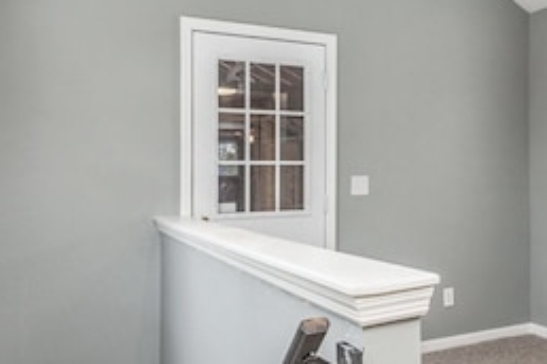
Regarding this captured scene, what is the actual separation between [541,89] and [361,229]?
5.33ft

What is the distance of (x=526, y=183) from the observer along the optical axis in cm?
427

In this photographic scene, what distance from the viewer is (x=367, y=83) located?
12.9 ft

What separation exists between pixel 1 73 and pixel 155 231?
1.03m

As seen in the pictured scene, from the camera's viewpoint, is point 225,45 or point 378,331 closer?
point 378,331

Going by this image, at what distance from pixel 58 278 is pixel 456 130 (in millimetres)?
2468

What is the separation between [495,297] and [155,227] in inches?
89.0

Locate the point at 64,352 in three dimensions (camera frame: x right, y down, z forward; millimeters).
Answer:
(-973, 837, 3487)

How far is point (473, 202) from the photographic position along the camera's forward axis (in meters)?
4.15

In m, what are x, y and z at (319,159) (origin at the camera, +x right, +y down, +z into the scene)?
(0.29, -0.13, 3.83)

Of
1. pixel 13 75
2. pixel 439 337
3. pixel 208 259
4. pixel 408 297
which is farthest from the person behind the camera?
pixel 439 337

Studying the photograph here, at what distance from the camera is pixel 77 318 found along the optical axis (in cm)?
350

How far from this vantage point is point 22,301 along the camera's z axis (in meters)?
3.43

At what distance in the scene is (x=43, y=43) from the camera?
343 centimetres

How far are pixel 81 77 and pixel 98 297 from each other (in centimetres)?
111

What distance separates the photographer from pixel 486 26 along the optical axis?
4175 mm

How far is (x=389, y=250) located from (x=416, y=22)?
1501 mm

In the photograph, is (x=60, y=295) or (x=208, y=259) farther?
(x=60, y=295)

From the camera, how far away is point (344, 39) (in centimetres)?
389

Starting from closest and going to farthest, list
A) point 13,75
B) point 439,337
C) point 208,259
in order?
1. point 208,259
2. point 13,75
3. point 439,337

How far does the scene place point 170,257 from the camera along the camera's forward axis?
3330mm

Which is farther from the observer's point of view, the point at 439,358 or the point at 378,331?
the point at 439,358

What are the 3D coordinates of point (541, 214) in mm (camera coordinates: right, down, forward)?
(1871, 233, 4151)
